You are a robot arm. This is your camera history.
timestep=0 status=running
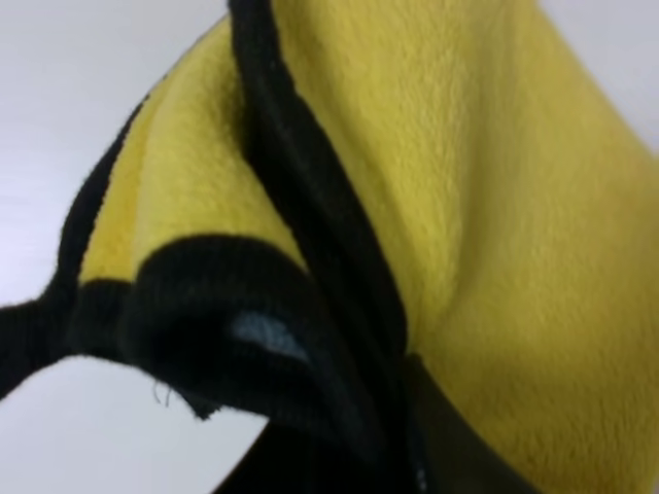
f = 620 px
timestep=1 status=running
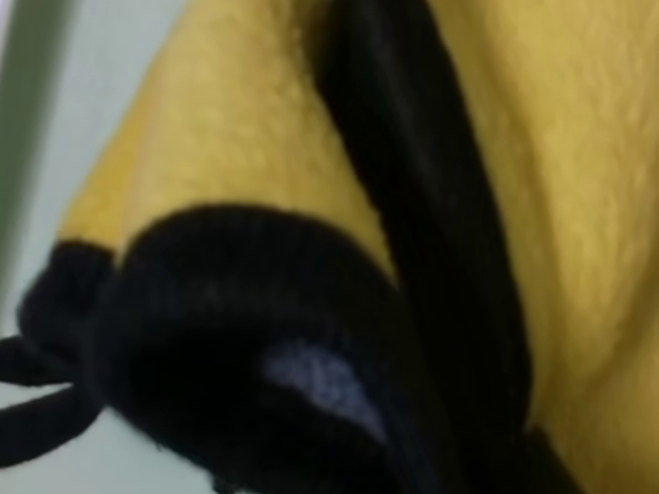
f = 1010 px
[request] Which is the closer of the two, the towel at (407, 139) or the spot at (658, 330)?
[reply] towel at (407, 139)
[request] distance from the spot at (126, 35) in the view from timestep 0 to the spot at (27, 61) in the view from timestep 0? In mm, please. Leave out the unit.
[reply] 33
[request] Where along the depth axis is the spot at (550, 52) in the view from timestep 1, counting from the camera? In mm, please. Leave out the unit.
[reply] 122
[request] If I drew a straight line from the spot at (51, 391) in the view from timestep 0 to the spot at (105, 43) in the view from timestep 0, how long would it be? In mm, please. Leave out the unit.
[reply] 113
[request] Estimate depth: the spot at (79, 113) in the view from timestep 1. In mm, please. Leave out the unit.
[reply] 205
